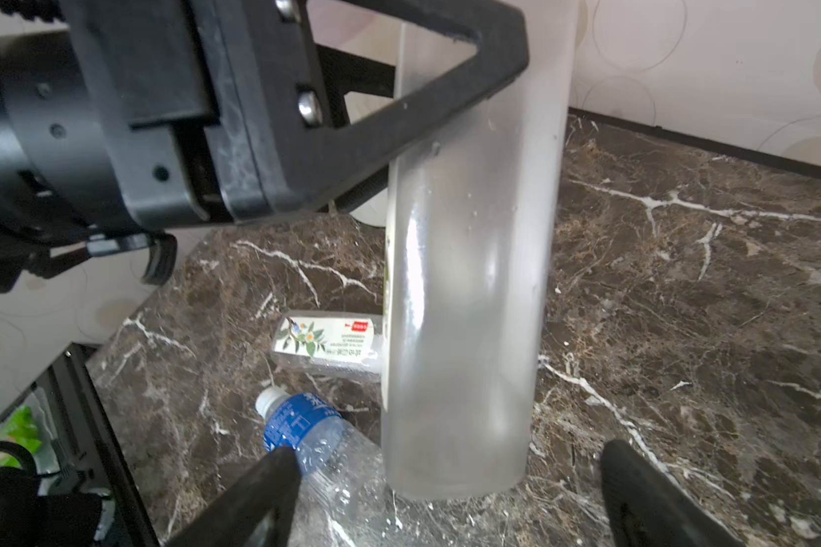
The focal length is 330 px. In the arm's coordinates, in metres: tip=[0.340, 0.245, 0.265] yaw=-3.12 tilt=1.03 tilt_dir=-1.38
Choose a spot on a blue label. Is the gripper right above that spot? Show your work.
Blue label: at (303, 410)
Going straight down, the gripper lands at: (520, 477)
Offset right in the picture ≈ -0.201 m
Offset up in the picture ≈ 0.054 m
Picture right, in the arm's axes = (cos(yaw), sin(yaw)) = (cos(-3.12), sin(-3.12)) = (-1.000, -0.022)
Picture up, in the arm's axes = (-sin(yaw), cos(yaw)) = (0.022, -1.000)
Move = offset right * picture right + offset up * picture up = -0.201 * (-1.000, -0.022) + 0.054 * (0.022, -1.000) = (0.202, -0.050) m
Goal = tip + move = (0.340, 0.245) + (0.202, -0.050) = (0.542, 0.195) m
Distance to move = sqrt(0.202^2 + (-0.050)^2) = 0.208 m
Lined up (within 0.02 m)? 0.208 >= 0.02, so no
